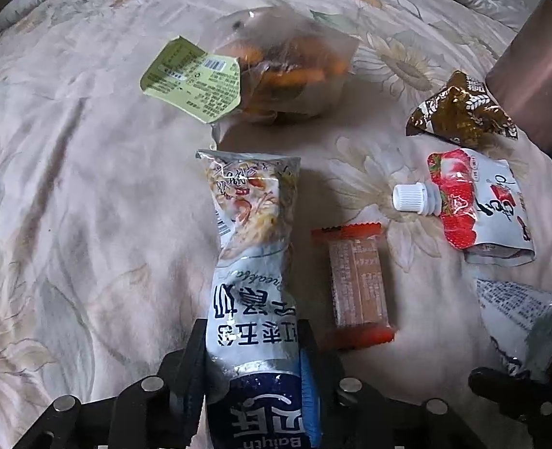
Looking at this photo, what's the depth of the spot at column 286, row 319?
10.0 cm
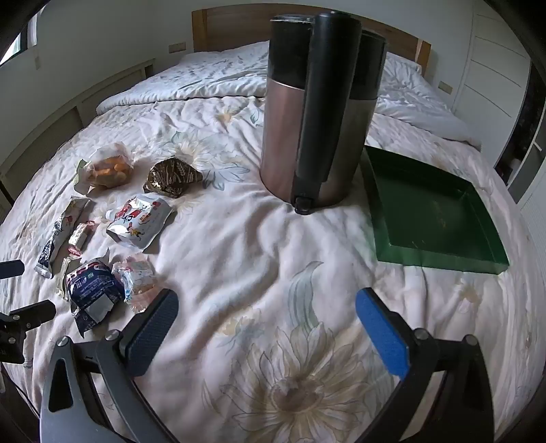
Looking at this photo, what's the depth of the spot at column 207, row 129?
39.8 cm
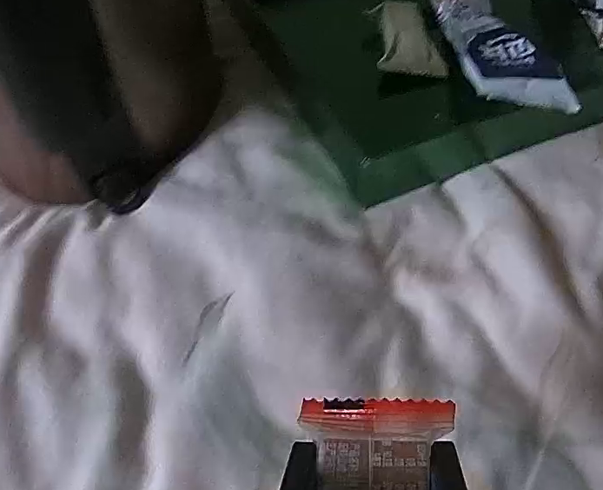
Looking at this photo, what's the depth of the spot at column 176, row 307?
21.6 cm
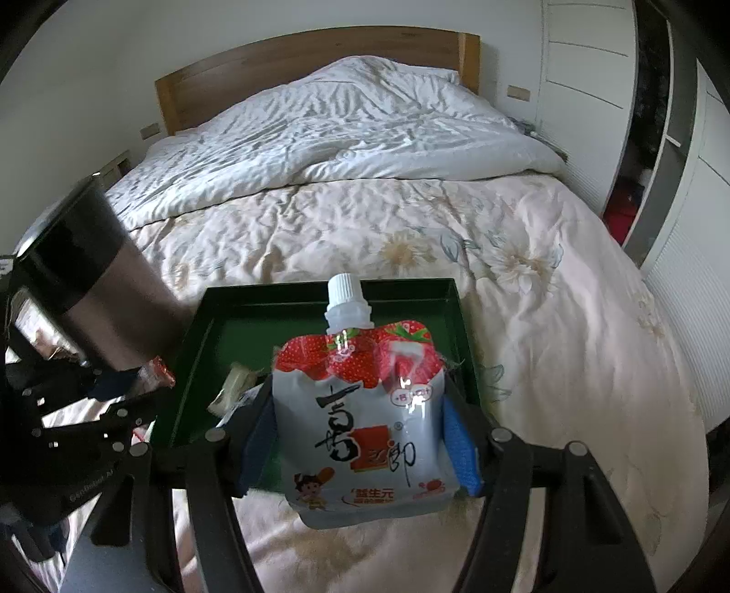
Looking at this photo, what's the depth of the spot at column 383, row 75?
89.1 cm
